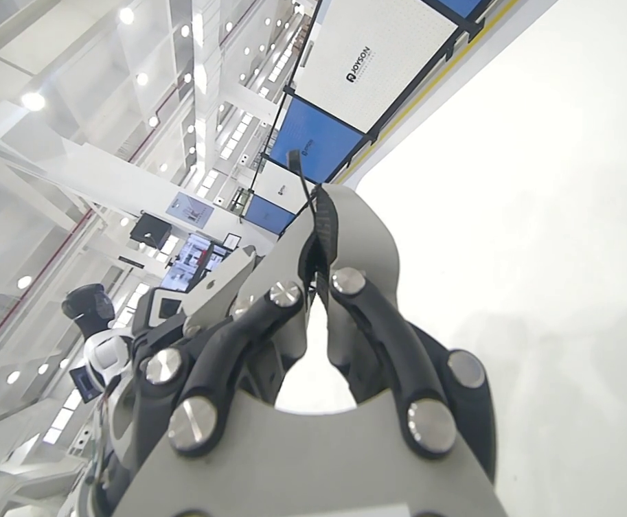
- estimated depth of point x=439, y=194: 14.5 inches
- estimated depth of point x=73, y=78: 155.6 inches
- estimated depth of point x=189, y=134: 244.5 inches
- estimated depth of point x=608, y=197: 7.2 inches
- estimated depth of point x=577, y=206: 7.9 inches
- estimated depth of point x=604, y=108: 8.0 inches
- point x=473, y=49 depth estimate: 68.9 inches
